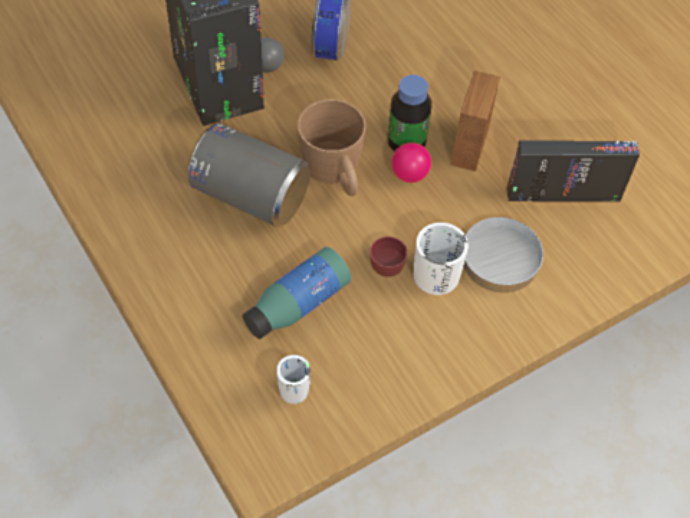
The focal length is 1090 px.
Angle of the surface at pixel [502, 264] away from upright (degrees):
90 degrees
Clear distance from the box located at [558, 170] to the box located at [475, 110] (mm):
38 millimeters
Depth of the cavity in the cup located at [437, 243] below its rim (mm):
50 millimeters
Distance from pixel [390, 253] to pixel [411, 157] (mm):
106 millimeters
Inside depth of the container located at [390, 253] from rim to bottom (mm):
17 millimeters
